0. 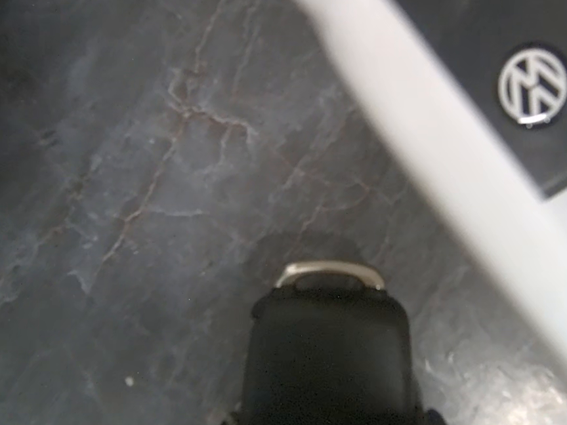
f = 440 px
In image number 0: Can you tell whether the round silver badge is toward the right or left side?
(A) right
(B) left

(A)

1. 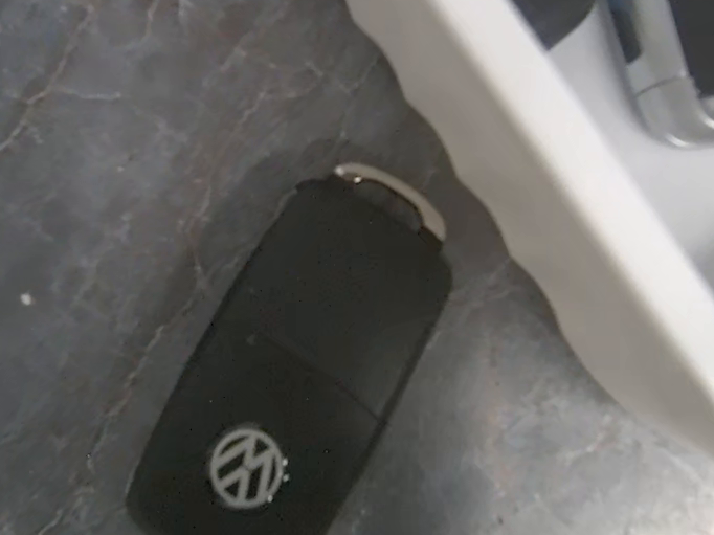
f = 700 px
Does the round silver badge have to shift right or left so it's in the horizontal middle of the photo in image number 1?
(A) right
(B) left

(A)

